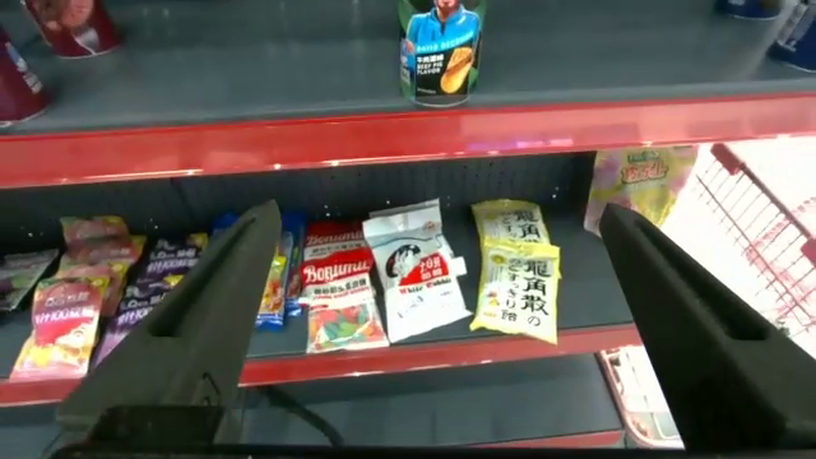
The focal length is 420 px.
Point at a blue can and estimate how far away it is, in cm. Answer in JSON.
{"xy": [792, 50], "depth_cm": 38.6}
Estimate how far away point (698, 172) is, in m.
0.724
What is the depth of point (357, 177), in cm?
78.0
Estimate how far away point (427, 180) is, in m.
0.797
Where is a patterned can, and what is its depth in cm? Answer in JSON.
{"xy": [440, 36], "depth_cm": 30.1}
